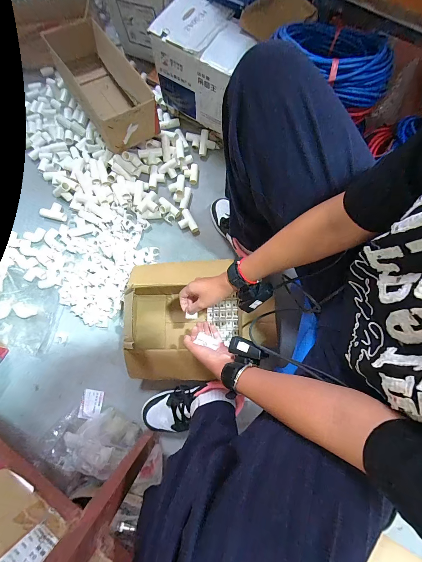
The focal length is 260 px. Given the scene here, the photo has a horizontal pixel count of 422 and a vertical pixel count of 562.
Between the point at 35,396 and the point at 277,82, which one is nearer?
the point at 277,82

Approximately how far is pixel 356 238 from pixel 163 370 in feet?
1.598

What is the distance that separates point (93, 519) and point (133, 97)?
957 millimetres

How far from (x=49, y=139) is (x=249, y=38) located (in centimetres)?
66.6

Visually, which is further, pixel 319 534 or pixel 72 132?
pixel 72 132

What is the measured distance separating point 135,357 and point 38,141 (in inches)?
30.82

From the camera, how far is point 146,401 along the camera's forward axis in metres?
0.645

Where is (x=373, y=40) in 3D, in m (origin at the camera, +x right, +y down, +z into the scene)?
(0.354, -0.526, 0.557)

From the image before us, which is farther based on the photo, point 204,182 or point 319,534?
point 204,182

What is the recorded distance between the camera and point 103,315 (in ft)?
2.310

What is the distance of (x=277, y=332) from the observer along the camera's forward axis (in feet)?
2.055

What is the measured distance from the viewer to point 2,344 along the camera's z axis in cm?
68.8

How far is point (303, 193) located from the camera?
378 mm

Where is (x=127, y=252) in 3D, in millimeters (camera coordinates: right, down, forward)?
(-242, -84, 740)

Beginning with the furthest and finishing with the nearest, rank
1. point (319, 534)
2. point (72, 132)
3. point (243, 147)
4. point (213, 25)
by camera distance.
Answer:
point (72, 132)
point (213, 25)
point (243, 147)
point (319, 534)

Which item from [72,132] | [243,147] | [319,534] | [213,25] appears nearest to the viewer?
[319,534]

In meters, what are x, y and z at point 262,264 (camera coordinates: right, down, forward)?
(0.086, -0.027, 0.425)

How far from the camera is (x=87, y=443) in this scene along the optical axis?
0.514 meters

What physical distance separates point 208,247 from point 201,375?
1.173ft

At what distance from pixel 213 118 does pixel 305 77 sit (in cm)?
49.8

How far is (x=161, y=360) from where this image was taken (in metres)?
0.600

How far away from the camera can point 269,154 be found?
14.21 inches

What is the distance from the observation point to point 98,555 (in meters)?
0.300
